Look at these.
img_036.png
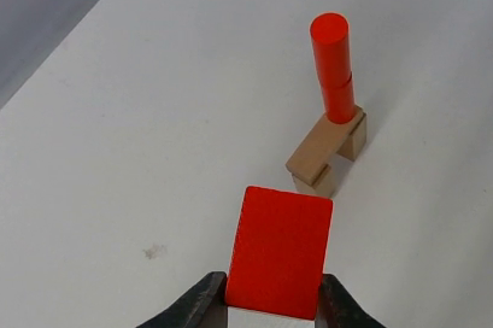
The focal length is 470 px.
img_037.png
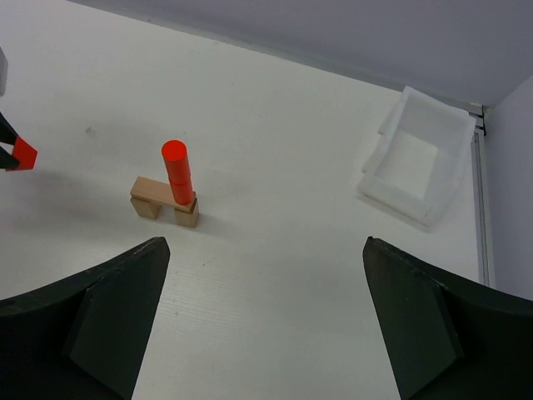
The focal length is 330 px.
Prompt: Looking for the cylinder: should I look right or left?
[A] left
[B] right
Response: A

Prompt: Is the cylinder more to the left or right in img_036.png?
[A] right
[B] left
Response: A

